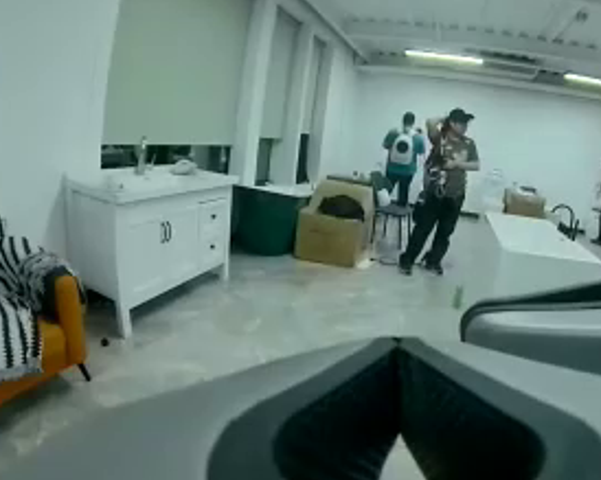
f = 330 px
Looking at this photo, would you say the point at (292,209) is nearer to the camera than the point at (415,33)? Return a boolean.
True
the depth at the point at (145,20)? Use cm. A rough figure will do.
202 centimetres.
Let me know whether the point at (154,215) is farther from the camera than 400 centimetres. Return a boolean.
False
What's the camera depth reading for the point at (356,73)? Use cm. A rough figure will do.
493 centimetres.
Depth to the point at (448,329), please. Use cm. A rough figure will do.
208 centimetres.
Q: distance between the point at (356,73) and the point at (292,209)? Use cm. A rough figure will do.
323 centimetres.
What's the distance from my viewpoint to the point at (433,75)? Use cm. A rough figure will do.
439 centimetres.
